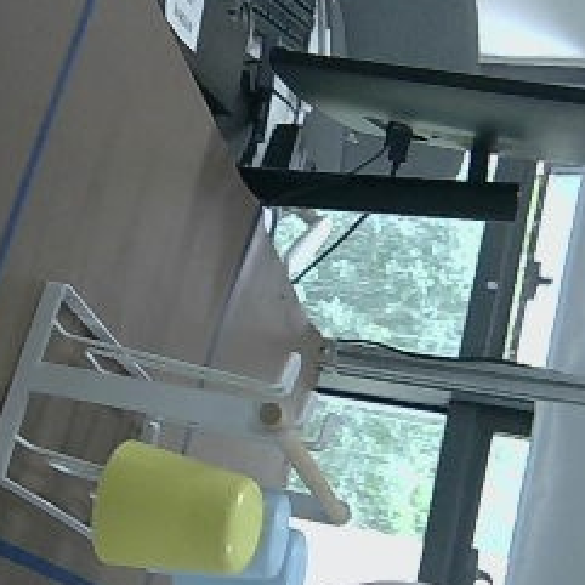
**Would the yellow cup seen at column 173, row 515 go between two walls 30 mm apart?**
no

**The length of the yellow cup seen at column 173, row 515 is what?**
about 96 mm

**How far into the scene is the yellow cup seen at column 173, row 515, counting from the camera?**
about 632 mm

